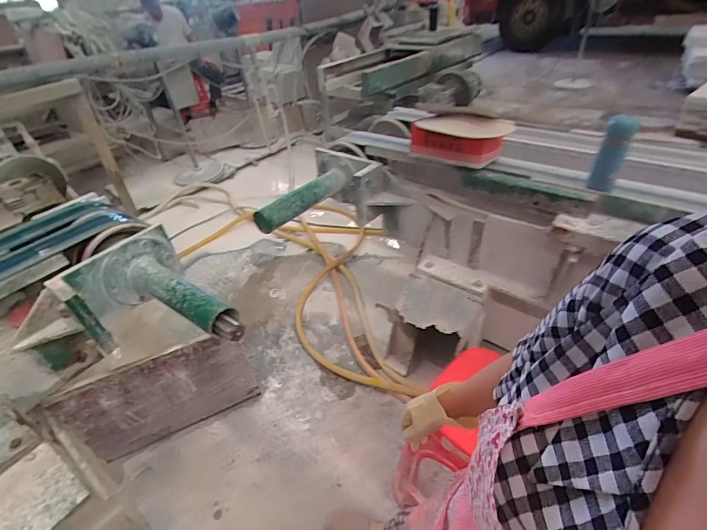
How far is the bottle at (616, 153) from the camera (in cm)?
95.4
